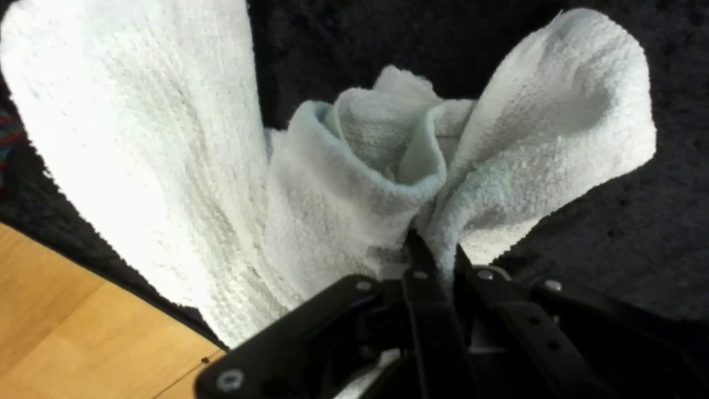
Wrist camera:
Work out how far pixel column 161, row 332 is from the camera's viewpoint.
About 10.0 inches.
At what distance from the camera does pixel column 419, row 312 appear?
About 3.9 inches.
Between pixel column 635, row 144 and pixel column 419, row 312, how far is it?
About 3.8 inches.
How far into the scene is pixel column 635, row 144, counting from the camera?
About 5.3 inches.
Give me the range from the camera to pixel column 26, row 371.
About 10.8 inches.
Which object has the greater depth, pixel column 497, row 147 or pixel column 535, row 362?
Pixel column 497, row 147.
